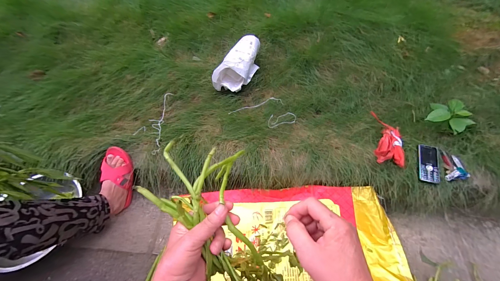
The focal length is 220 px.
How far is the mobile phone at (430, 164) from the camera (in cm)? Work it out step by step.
Opposite edges: (428, 145), (429, 183)
Real size across the line of sight ≈ 11.9 cm
Size in the image = √((429 − 428)² + (183 − 145)²) = 38 px
Depth = focal length × real size ÷ size in the image = 220 × 11.9 ÷ 38 = 68.9 cm
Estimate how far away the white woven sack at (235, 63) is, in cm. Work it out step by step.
Opposite edges: (258, 39), (217, 91)
Real size across the line of sight ≈ 29.2 cm
Size in the image = √((258 − 217)² + (91 − 39)²) = 66 px
Depth = focal length × real size ÷ size in the image = 220 × 29.2 ÷ 66 = 97.3 cm
